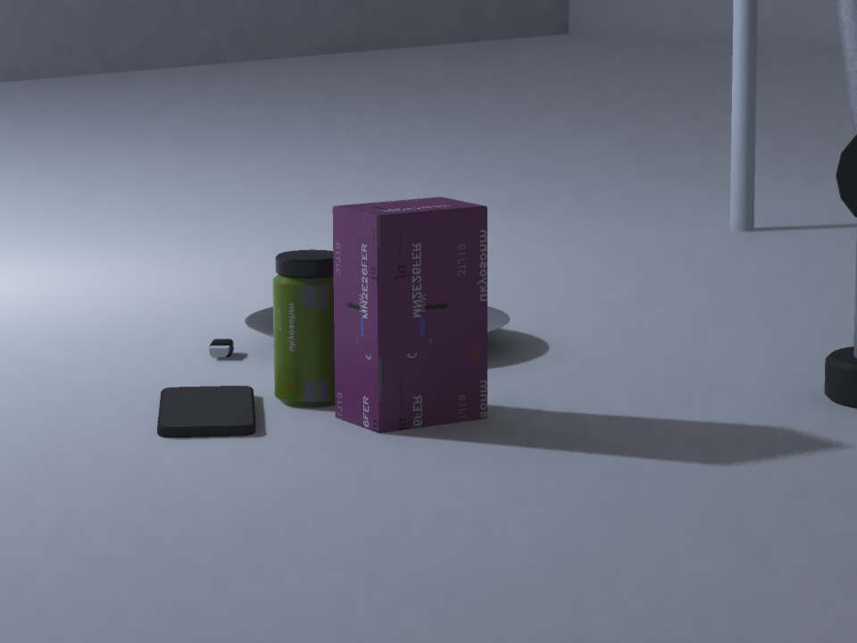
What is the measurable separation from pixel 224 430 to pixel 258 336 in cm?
41.8

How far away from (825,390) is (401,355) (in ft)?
1.176

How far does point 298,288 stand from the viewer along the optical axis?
79.42 inches

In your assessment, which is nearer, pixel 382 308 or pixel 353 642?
pixel 353 642

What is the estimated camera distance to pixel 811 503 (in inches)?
68.04

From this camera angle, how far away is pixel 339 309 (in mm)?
1978

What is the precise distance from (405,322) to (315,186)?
1.504m

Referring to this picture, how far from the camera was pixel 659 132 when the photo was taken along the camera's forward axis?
407.9 cm

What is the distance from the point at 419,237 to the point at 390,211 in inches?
1.17

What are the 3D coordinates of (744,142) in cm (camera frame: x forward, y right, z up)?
(296.9, 36.6, 20.7)

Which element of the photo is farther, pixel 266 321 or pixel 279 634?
pixel 266 321

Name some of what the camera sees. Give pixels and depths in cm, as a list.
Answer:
- plug [221,347]: 223.5 cm
- phone [206,412]: 198.6 cm

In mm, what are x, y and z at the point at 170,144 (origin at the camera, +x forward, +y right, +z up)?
(3951, -397, 273)

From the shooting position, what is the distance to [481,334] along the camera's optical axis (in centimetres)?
198.1

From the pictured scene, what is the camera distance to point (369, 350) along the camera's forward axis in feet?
6.382

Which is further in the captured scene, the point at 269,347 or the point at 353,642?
the point at 269,347

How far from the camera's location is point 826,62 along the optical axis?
5.451 m

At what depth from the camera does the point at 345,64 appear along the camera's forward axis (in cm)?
547.6
